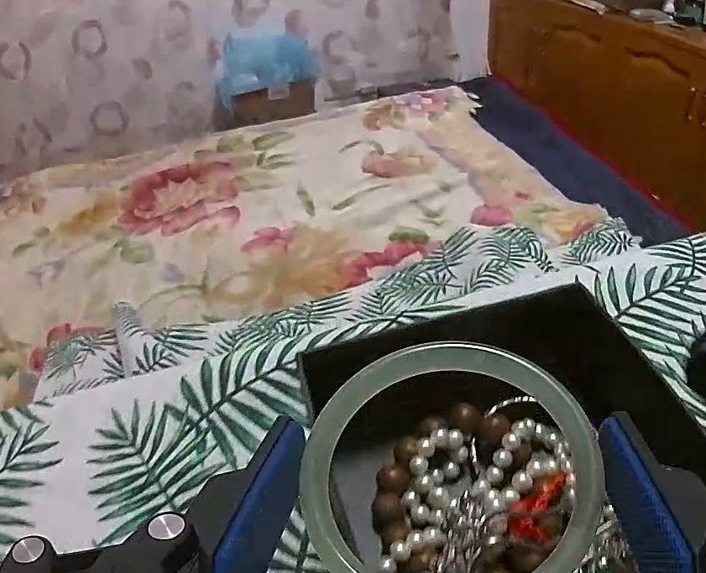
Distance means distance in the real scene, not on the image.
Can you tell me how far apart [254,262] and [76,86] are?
1396 millimetres

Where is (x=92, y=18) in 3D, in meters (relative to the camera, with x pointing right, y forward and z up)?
(-0.986, 1.513, 0.937)

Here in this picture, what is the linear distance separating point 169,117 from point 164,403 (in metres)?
1.837

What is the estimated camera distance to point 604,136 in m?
1.565

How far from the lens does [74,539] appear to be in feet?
0.647

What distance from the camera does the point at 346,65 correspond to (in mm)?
1928

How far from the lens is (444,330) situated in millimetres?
205

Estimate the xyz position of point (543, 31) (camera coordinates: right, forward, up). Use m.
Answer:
(0.683, 1.691, 0.979)

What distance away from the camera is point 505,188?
3.119 ft

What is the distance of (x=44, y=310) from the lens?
30.18 inches

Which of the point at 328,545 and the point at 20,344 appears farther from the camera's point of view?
the point at 20,344

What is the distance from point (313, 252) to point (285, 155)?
1.323 ft

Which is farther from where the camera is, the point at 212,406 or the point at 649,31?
the point at 649,31

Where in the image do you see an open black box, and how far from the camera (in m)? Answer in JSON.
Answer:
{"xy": [537, 324], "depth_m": 0.214}

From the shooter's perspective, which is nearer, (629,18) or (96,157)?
(629,18)

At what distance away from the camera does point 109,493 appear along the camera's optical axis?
21.6cm

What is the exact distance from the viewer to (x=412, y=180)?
3.260 feet

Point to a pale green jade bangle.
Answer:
(316, 492)

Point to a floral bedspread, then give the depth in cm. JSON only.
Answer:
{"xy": [253, 215], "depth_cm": 94.9}

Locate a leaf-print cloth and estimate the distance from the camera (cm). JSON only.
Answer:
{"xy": [118, 458], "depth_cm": 23.1}

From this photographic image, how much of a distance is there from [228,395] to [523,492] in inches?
5.95
